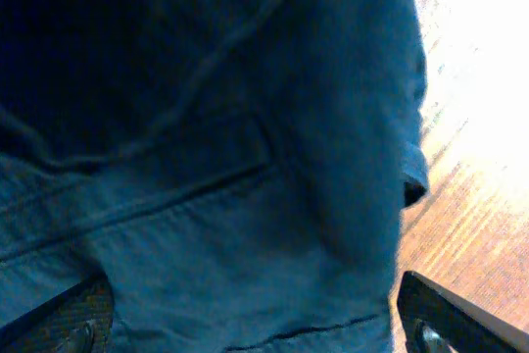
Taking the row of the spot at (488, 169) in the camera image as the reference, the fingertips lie below it.
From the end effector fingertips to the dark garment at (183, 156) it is 49 mm.
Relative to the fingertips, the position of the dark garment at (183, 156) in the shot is higher.
